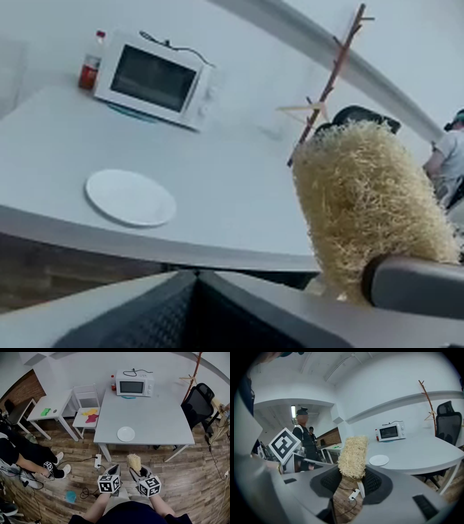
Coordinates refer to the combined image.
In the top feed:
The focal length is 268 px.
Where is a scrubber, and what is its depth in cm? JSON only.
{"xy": [371, 204], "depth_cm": 10.2}
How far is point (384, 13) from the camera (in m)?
1.458
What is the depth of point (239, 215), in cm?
54.2
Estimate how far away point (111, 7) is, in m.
1.202
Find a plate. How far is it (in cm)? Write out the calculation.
Pixel: (129, 201)
Edge pixels: (86, 181), (174, 216)
Apparent size = √((174 − 86)² + (216 − 181)²) = 95 px
Physical size ≈ 15.5 cm
Depth = focal length × physical size / apparent size = 268 × 15.5 / 95 = 43.7 cm
